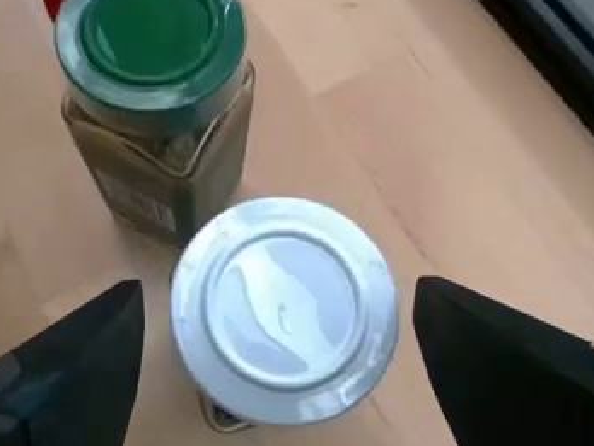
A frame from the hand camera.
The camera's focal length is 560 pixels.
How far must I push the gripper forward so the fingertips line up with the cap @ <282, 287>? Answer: 7 mm or so.
